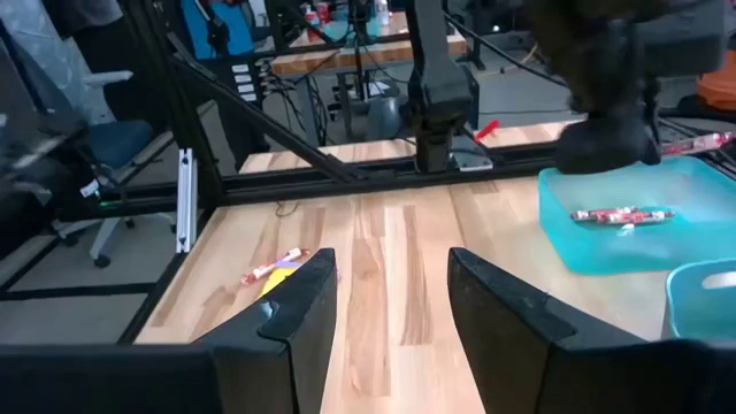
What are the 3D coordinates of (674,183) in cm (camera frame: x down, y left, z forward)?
(-2.7, -38.0, 45.5)

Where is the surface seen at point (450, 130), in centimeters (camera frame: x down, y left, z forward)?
(-10.8, -12.2, 54.3)

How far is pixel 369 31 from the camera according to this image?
1537 mm

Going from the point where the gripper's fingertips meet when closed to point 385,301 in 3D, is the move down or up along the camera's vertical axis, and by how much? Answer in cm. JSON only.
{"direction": "down", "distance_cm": 8.5}

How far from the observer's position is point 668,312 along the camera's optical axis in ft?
0.90

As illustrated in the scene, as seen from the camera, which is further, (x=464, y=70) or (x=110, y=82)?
(x=110, y=82)

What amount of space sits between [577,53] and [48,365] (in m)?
0.36

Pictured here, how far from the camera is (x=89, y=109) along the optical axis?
229.0 cm

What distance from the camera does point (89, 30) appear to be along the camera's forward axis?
2.38 metres

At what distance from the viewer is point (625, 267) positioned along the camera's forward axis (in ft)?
1.27

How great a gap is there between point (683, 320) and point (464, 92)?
1.103 ft

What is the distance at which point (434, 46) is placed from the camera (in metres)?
0.49

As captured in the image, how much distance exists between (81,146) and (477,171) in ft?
2.10

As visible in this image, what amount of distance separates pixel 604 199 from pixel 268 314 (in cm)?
51.5

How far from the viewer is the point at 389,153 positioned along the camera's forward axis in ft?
2.26

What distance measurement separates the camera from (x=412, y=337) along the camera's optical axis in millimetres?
360

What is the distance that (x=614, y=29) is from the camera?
28.2 cm

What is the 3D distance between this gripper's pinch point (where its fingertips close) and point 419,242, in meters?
0.37

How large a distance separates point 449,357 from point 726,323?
0.750ft

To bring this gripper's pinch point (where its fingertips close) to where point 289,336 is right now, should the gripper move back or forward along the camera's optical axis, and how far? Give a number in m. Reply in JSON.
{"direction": "back", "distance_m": 0.050}

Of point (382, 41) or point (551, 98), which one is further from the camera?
point (551, 98)

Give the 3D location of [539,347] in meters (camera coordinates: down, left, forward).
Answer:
(0.024, -0.029, 0.063)

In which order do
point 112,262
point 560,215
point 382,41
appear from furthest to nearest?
point 112,262
point 382,41
point 560,215

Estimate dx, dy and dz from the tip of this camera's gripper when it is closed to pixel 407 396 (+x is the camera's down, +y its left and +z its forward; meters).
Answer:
(0.142, -0.024, 0.203)

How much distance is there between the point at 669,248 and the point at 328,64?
1371mm

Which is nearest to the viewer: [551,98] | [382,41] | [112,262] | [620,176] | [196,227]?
[620,176]

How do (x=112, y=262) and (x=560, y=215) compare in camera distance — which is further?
(x=112, y=262)
